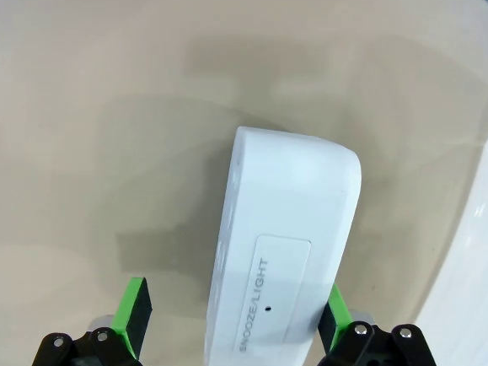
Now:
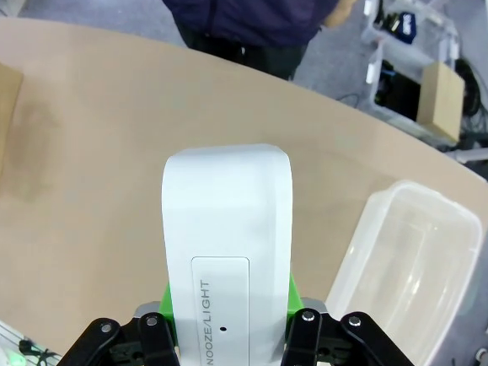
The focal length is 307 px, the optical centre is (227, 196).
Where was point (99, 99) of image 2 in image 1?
out of view
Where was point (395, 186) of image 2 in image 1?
out of view
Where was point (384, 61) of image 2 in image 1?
out of view
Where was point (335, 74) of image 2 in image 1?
out of view
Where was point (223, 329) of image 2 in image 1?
moved
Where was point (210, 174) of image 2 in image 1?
moved
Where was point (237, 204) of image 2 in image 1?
moved
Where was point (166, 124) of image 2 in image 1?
[17, 35]
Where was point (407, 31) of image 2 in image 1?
out of view
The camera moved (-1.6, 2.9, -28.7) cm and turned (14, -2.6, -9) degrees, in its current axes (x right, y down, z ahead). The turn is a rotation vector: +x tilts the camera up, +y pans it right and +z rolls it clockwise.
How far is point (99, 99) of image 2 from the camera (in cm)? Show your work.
Match in image 1: out of view, so can't triangulate
Estimated depth ≈ 45.3 cm
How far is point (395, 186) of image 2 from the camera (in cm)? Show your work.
Match in image 1: out of view, so can't triangulate
Estimated depth ≈ 36.0 cm
